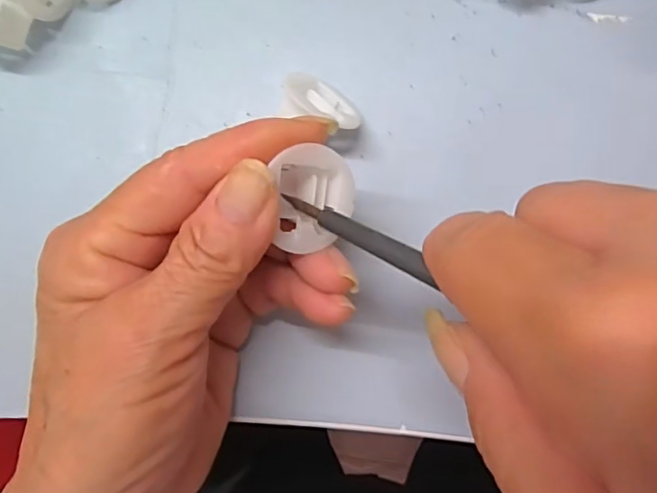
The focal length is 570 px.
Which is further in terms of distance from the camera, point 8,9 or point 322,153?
point 8,9

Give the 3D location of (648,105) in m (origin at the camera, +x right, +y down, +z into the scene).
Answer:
(0.121, -0.054, 0.220)

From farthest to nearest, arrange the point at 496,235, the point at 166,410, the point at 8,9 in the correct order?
the point at 8,9 → the point at 166,410 → the point at 496,235

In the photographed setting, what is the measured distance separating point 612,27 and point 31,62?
235 millimetres

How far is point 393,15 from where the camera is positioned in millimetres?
226

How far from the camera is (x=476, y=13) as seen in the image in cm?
22.3

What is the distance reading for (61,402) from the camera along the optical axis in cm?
15.0

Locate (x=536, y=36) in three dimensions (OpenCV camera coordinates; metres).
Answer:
(0.081, -0.083, 0.222)

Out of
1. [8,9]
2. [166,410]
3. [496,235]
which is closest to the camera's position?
[496,235]

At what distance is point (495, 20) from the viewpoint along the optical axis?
22.3cm

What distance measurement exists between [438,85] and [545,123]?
4.3cm

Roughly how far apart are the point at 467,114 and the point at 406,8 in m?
0.050

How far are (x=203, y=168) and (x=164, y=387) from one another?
0.059 m

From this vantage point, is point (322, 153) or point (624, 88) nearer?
point (322, 153)

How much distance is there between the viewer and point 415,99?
0.223 meters

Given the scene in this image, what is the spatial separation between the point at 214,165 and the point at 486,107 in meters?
0.117

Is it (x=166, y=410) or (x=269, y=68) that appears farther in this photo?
(x=269, y=68)

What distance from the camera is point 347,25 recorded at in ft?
0.740

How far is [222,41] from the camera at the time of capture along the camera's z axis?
0.226 m

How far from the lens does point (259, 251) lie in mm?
162

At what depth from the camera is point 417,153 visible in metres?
0.222

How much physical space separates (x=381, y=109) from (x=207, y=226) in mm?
98

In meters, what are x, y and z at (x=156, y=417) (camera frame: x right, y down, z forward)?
(-0.045, 0.043, 0.151)
